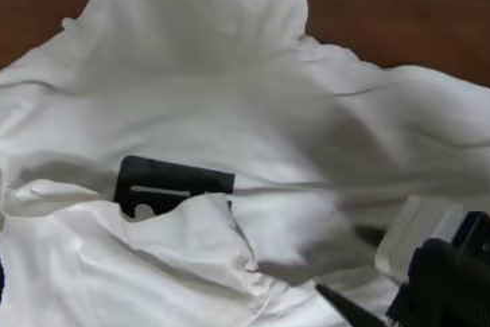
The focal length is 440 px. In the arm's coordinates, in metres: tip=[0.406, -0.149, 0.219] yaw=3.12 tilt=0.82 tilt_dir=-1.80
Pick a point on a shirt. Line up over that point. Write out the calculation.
Shirt: pixel (205, 57)
Going straight down, the gripper lands at: (136, 262)
Gap right in the image ≈ 0.046 m
Gap up in the image ≈ 0.158 m
Image right, in the arm's axes = (cos(yaw), sin(yaw)) = (cos(3.12), sin(3.12)) = (-1.000, 0.022)
Image up, in the arm's axes = (-sin(yaw), cos(yaw)) = (-0.022, -1.000)
Move = gap right × image right + gap up × image up = 0.046 × (-1.000, 0.022) + 0.158 × (-0.022, -1.000) = (-0.049, -0.157) m
New position = tip + move = (0.406, -0.149) + (-0.049, -0.157) = (0.357, -0.306) m
Length of the move = √((-0.049)² + (-0.157)²) = 0.164 m
Lined up already (within 0.02 m)? 0.164 ≥ 0.02, so no
